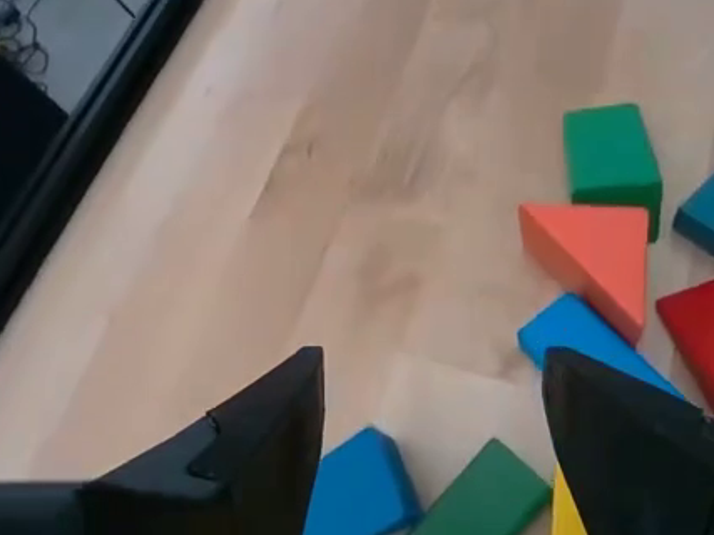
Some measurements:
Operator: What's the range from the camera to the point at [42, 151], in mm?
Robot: Approx. 1352mm
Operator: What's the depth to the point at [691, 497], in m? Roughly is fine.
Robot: Approx. 0.06m
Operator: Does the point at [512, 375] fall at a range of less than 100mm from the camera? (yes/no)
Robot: No
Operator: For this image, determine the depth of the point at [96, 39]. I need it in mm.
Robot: Approx. 2014mm
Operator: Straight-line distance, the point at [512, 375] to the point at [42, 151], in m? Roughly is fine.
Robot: Approx. 1.46m
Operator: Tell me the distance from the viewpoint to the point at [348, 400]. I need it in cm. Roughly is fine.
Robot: Approx. 20cm
